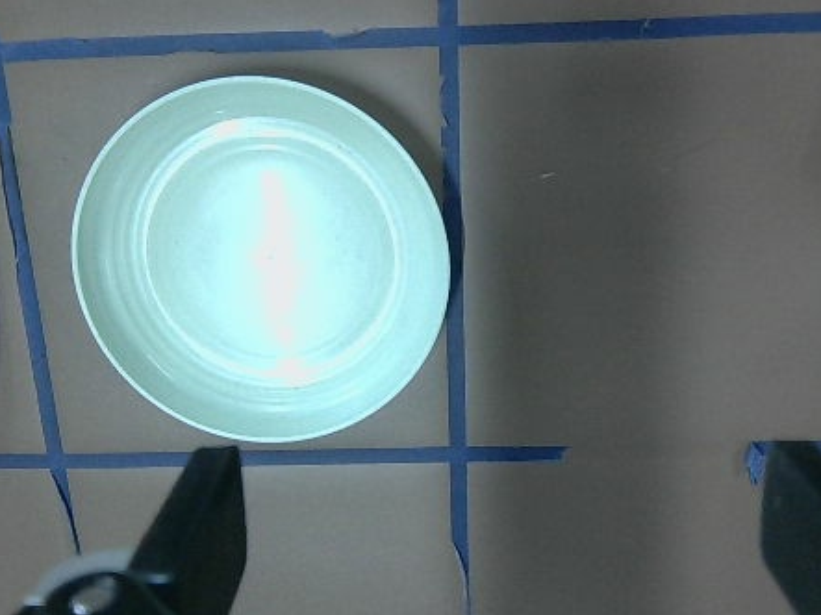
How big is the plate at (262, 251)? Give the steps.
Physical span ≈ 20.0 cm
Opposite edges: (125, 124), (395, 394)
Apparent span = √((395 - 125)² + (394 - 124)²) = 382 px
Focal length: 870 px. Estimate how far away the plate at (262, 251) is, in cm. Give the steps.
Depth = focal length × physical span / apparent span = 870 × 20.0 / 382 = 45.5 cm
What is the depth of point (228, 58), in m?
0.449
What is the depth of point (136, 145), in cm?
44.7
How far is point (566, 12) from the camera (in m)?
0.437
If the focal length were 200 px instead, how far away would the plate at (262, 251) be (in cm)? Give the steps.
Depth = focal length × physical span / apparent span = 200 × 20.0 / 382 = 10.5 cm
